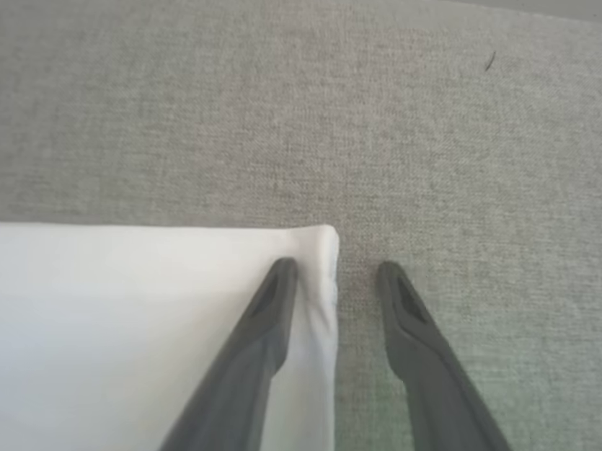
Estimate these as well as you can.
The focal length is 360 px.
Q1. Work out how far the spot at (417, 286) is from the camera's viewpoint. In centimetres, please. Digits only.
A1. 9.6

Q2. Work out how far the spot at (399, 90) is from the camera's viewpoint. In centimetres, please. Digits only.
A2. 11.5

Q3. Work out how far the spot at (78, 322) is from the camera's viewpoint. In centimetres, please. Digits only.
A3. 9.8

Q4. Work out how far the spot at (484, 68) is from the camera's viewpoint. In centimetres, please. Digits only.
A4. 12.0

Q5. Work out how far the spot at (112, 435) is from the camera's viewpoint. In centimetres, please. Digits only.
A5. 8.7

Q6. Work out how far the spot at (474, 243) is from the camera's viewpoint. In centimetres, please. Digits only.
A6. 9.9

